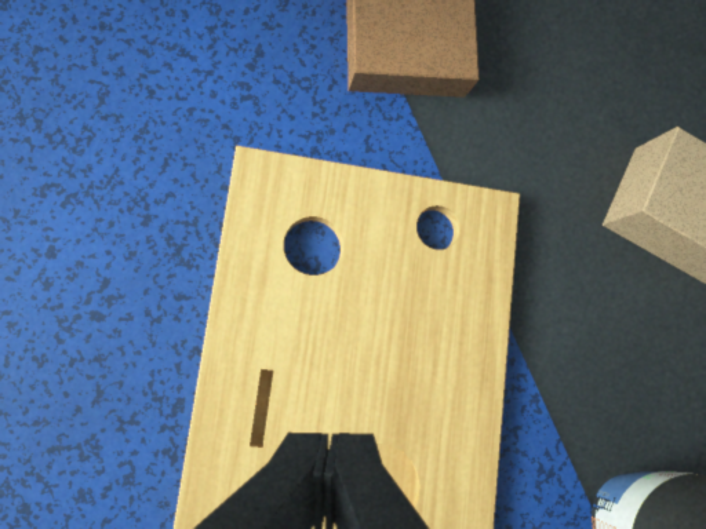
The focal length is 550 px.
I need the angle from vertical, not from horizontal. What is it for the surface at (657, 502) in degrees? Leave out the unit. 6
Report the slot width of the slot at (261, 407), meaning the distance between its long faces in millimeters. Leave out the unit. 7
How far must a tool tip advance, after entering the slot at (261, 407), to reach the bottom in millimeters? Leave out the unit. 8
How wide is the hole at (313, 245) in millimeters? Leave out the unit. 31
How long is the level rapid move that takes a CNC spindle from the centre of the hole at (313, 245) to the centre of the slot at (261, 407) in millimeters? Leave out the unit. 84
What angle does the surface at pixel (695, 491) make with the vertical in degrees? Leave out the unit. 4
